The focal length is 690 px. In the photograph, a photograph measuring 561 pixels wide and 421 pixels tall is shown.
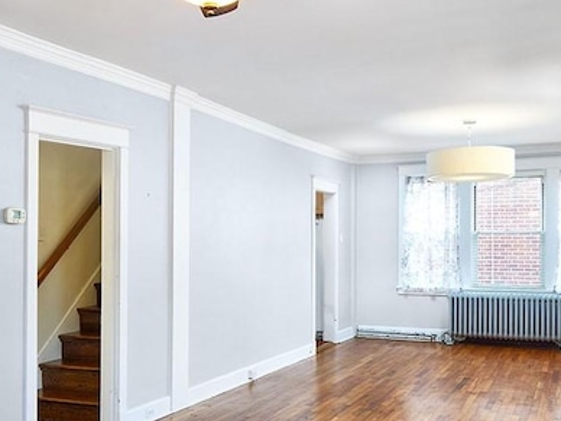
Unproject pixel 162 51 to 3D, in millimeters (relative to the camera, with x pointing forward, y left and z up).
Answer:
(4337, 749, 1010)

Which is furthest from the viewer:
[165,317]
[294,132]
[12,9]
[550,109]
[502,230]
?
[502,230]

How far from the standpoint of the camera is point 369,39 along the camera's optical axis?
4079 mm

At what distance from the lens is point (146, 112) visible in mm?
5143

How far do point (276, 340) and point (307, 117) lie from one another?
238 cm

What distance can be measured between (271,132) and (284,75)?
222 cm

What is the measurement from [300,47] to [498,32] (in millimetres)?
1149

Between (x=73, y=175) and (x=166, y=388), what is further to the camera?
(x=73, y=175)

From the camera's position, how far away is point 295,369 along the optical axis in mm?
7302

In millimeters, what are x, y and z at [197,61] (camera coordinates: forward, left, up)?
(4583, 557, 997)

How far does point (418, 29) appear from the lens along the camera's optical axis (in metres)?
3.88

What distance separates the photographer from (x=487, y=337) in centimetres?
903

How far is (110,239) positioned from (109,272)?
0.23 metres

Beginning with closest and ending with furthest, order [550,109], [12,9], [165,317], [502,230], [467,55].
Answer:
[12,9]
[467,55]
[165,317]
[550,109]
[502,230]

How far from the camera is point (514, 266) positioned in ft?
29.7

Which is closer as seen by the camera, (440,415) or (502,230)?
(440,415)

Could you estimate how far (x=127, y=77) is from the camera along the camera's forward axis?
4.87 meters

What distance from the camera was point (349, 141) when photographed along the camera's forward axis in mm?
8322

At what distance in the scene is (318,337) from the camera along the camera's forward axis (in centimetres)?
933

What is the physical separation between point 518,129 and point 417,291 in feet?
9.54

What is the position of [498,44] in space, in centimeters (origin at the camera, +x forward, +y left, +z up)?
(418, -131, 100)

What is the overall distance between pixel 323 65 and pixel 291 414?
271 cm

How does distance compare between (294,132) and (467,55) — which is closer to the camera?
(467,55)
